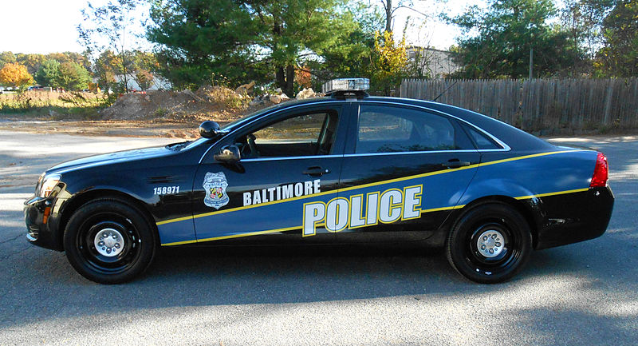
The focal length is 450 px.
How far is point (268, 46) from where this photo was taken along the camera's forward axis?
997 inches

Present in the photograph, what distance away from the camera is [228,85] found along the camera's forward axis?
28.3m

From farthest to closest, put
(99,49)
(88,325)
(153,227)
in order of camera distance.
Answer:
(99,49) > (153,227) > (88,325)

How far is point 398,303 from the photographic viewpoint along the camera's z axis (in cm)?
363

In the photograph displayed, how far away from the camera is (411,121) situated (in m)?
4.14

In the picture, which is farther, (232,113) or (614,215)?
(232,113)

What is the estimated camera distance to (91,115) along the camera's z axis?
26.9 meters

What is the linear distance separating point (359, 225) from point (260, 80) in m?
25.9

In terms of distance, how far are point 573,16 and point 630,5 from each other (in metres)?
6.62

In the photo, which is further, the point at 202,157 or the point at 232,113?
the point at 232,113

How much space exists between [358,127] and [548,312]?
6.97 ft

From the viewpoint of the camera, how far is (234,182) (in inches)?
150

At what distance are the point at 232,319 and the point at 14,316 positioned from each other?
5.34 ft

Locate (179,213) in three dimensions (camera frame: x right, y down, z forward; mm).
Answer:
(-1174, 343, 3812)

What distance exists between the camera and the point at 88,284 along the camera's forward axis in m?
3.95

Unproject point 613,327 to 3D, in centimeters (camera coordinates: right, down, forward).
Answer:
(210, 110, 322)

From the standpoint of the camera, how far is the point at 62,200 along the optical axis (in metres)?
3.84

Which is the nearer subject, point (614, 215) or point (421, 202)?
point (421, 202)

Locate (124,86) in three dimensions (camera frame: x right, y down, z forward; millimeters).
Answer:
(-12715, -5616, 29469)

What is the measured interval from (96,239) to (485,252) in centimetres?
339

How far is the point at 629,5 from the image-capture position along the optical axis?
21781mm

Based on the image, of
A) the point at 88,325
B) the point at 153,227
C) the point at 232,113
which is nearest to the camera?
the point at 88,325

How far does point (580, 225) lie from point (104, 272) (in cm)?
421
